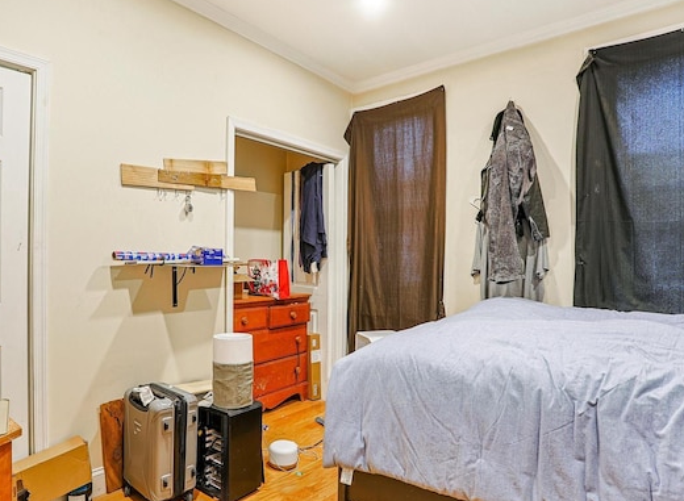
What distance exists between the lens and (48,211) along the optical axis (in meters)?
1.94

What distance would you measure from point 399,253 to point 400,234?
14 centimetres

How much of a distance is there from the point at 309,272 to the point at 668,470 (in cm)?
305

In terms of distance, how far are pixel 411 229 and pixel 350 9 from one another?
1528 mm

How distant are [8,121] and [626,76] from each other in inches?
124

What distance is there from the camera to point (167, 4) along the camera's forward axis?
95.4 inches

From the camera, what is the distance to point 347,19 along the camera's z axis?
278 cm

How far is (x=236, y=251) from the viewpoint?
12.9 ft

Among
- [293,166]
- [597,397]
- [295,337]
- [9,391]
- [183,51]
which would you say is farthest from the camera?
[293,166]

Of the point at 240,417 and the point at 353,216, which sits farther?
the point at 353,216

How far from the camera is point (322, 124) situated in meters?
3.51

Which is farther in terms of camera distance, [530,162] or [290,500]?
[530,162]

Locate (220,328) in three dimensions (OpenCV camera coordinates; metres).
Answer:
(-0.75, 0.48, 2.68)

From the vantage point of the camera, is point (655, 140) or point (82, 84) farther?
point (655, 140)

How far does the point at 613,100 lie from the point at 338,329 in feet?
8.01

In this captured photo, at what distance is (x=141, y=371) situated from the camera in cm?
227

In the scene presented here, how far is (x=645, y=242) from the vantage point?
2526 millimetres

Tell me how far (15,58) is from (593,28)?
10.1ft

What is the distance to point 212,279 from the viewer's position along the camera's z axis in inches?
104

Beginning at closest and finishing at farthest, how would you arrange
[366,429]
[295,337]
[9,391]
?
1. [366,429]
2. [9,391]
3. [295,337]

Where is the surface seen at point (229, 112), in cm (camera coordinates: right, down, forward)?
(-70, -85, 275)

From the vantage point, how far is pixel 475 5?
266cm

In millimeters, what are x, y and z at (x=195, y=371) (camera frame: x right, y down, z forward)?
(-861, 711, 2535)
